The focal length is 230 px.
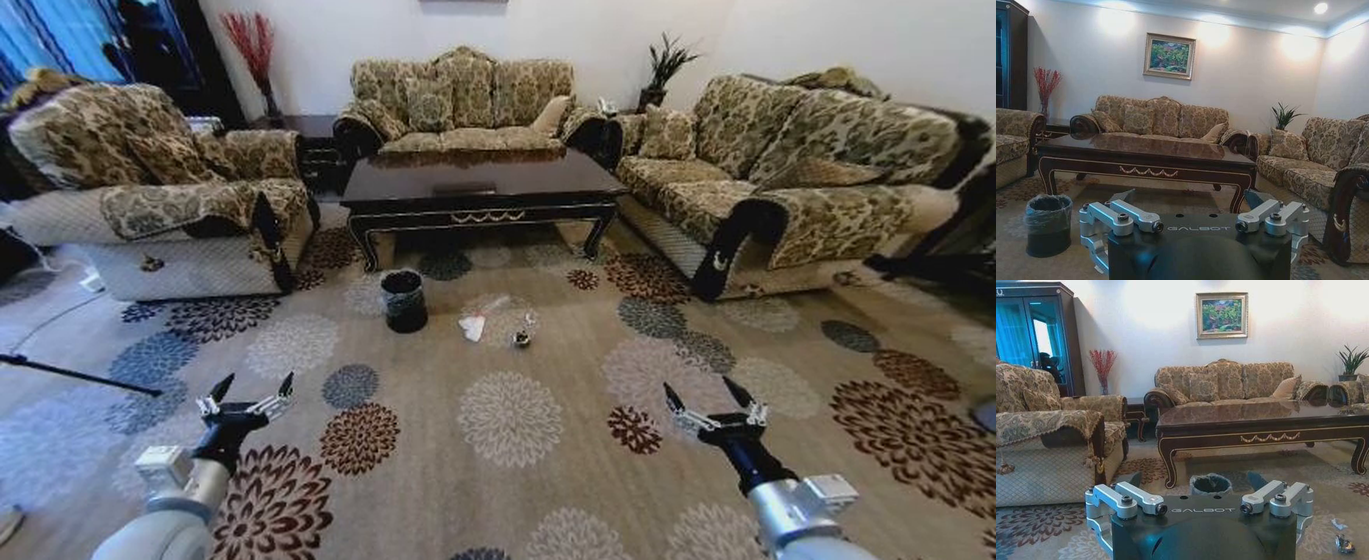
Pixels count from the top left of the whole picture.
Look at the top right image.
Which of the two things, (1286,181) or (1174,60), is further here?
(1174,60)

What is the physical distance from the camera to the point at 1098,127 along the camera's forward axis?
295.2 cm

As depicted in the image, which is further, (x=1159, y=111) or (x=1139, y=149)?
(x=1159, y=111)

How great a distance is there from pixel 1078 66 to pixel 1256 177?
3114 millimetres

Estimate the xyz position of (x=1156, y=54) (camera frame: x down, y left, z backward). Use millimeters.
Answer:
(-1401, 371, -3658)

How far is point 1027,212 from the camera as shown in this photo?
1195mm

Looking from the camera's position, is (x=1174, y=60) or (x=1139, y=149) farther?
(x=1174, y=60)

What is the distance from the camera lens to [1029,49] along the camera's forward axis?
11.504ft

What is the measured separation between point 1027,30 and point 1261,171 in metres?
3.930

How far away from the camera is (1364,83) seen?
3028 mm

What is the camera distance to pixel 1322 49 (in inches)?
151.12

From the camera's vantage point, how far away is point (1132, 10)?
11.596 feet

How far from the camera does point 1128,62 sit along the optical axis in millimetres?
3648

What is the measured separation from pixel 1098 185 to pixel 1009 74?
2.234 metres

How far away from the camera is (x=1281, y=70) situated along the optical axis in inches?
151.12

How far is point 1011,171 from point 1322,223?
8.545 ft

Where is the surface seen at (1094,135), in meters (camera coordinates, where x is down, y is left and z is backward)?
(-0.064, 0.890, -2.391)
